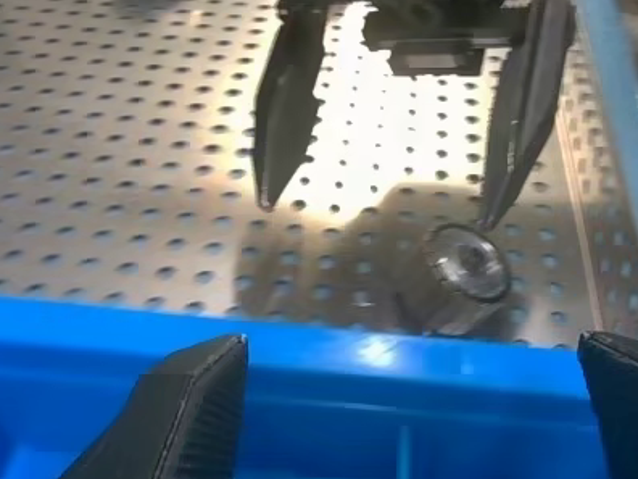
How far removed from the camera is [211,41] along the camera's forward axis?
1.225 ft

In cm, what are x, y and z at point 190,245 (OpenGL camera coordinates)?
(-5.2, -0.3, -26.2)

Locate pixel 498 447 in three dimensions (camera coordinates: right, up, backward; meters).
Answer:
(0.047, -0.055, -0.160)

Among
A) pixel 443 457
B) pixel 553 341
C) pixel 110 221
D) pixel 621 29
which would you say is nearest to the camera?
pixel 443 457

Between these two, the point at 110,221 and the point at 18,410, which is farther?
the point at 110,221

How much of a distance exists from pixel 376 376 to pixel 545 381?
40 mm

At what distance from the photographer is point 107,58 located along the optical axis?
357 millimetres

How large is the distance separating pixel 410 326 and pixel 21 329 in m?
0.133

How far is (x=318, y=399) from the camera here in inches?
5.99

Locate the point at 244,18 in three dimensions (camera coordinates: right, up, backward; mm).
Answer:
(-44, 131, -392)

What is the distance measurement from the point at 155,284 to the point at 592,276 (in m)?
0.174

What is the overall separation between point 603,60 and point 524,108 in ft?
0.650

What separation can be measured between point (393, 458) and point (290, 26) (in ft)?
0.485

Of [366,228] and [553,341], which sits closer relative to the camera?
[553,341]

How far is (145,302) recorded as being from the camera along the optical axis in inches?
9.50

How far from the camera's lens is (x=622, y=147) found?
302 mm

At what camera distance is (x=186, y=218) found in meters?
0.275

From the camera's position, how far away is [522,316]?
23.7 centimetres

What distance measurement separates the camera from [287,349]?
0.488ft

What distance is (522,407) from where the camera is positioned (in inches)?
5.81

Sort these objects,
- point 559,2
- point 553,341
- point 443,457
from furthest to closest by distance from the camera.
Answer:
point 553,341
point 559,2
point 443,457

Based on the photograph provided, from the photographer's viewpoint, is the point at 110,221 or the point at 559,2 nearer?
the point at 559,2

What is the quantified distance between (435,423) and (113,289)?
143mm
